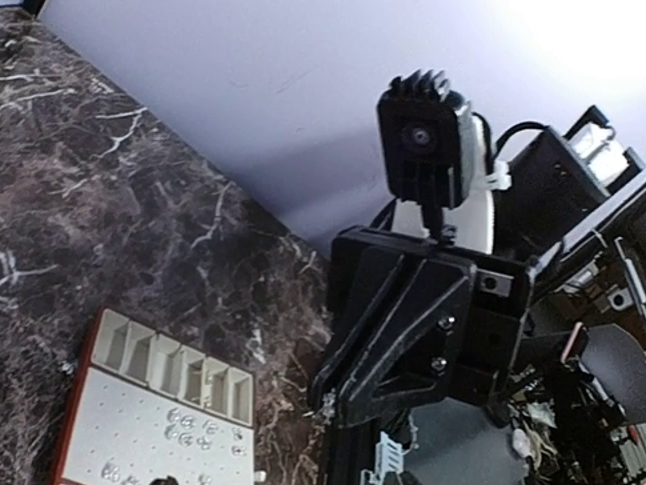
1. Distance of point (249, 452) from the lens? Report lengths in inches. Round it.
~13 inches.
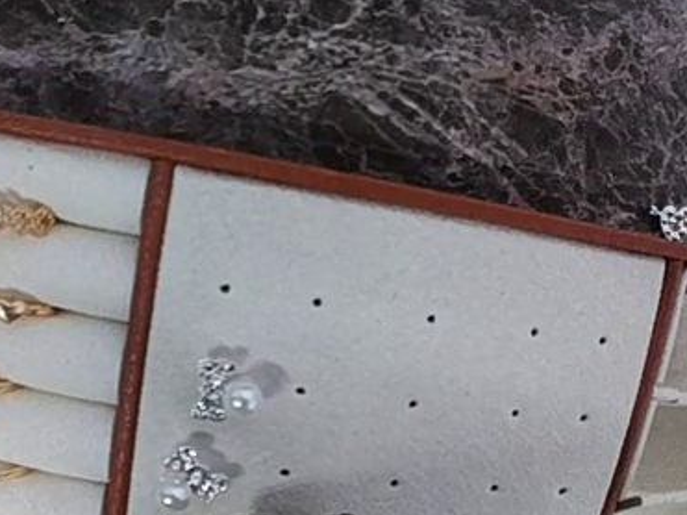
2. Distance of point (343, 402) from the lens? Report lengths in inches. Round it.
~4 inches.
